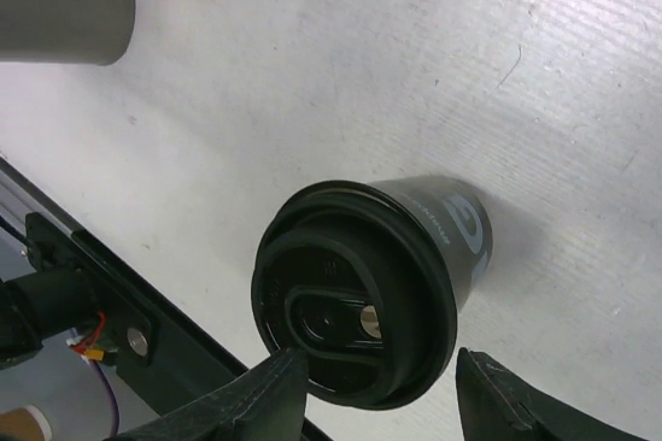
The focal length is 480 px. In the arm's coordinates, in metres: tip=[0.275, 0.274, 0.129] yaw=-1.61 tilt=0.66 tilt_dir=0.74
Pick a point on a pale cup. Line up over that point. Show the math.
Pale cup: pixel (60, 19)
Where the gripper would land: (385, 326)
Gap right in the picture ~ -0.273 m
Gap up in the picture ~ 0.106 m
Picture right, in the arm's axes = (cos(yaw), sin(yaw)) = (cos(-1.61), sin(-1.61)) = (-0.039, -0.999)
Picture up, in the arm's axes = (-sin(yaw), cos(yaw)) = (0.999, -0.039)
Move = gap right * picture right + gap up * picture up = -0.273 * (-0.039, -0.999) + 0.106 * (0.999, -0.039) = (0.117, 0.269) m
New position = tip + move = (0.275, 0.274) + (0.117, 0.269) = (0.392, 0.543) m
Distance to move = sqrt(0.117**2 + 0.269**2) = 0.293 m
Already lined up (within 0.02 m)? 0.293 >= 0.02, so no
